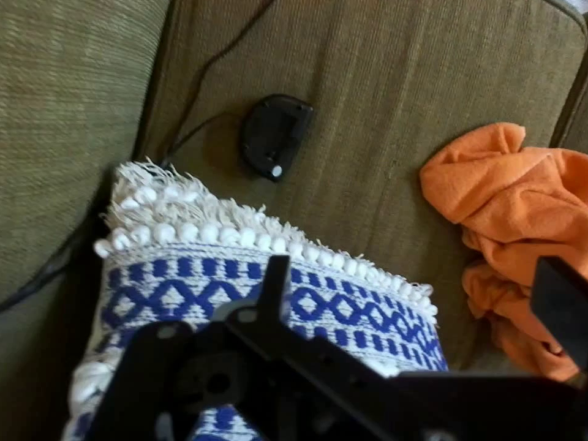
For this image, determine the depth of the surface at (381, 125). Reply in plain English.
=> 57.1 cm.
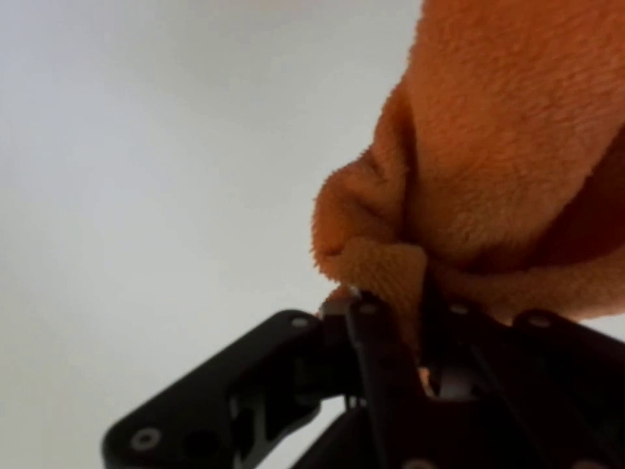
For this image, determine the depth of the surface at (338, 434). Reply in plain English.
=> 8.7 cm.
